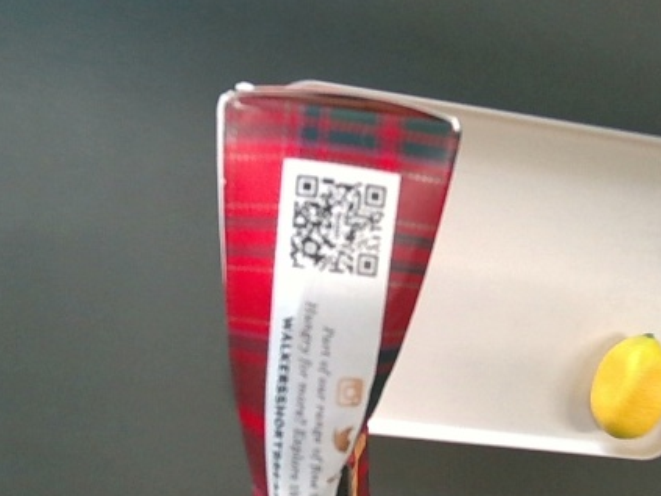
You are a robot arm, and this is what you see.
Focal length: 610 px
Tell me the distance from the viewpoint to point [507, 96].
Roughly 48.5 centimetres.
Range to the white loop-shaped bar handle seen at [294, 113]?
No white loop-shaped bar handle in this image.
Tell me how far into the scene point [546, 186] sits, measured from the camera.
Roughly 48.9 centimetres.
Give a pixel on the cream-white tray, and its distance along the optical axis in centimetres.
[546, 288], 49.2 centimetres
